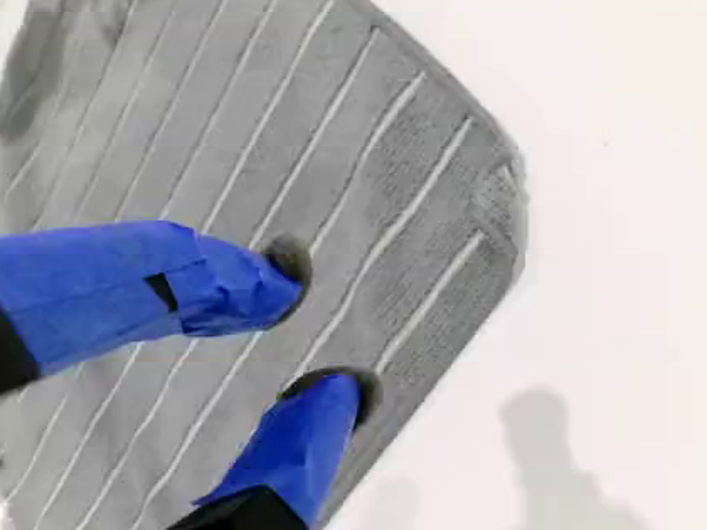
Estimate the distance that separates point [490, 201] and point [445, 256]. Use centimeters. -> approximately 1.8 cm
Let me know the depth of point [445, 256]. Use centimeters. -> approximately 19.1 cm
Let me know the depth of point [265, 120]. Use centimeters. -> approximately 22.3 cm
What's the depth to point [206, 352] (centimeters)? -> approximately 23.3 cm
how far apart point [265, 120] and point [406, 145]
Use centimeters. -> approximately 4.8 cm
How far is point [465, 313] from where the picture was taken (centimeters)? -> approximately 18.8 cm
